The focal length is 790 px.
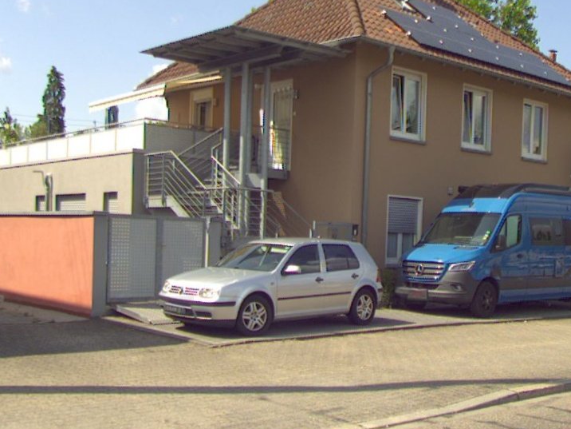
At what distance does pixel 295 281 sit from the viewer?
12359 millimetres

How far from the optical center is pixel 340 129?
17904 millimetres

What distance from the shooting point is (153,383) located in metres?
8.18

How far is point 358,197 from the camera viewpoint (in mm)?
17642

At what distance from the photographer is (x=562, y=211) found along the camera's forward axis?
1776cm

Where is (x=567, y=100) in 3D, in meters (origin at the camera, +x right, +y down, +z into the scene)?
(8.16, -3.17, 23.20)

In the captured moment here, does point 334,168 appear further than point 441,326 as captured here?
Yes

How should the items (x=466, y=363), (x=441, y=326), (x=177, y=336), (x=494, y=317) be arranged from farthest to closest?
(x=494, y=317) → (x=441, y=326) → (x=177, y=336) → (x=466, y=363)

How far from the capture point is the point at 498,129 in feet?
69.0

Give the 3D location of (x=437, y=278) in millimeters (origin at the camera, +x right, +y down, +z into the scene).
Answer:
(3013, 1229, 15706)

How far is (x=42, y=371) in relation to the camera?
28.2 feet

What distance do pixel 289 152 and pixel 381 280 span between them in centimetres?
634

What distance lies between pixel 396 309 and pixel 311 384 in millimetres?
8117

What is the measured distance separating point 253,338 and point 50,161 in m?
11.8

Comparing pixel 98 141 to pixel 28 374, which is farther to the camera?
pixel 98 141

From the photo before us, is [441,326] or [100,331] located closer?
[100,331]

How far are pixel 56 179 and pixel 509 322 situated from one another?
479 inches

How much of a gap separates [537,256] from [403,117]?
14.5 feet

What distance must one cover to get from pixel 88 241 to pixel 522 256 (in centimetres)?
890

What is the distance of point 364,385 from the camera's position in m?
8.59

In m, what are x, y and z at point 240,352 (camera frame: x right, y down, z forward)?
(-0.60, 1.77, 10.45)

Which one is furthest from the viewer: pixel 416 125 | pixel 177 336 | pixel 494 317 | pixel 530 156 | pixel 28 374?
pixel 530 156

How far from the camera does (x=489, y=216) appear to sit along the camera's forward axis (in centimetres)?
1889
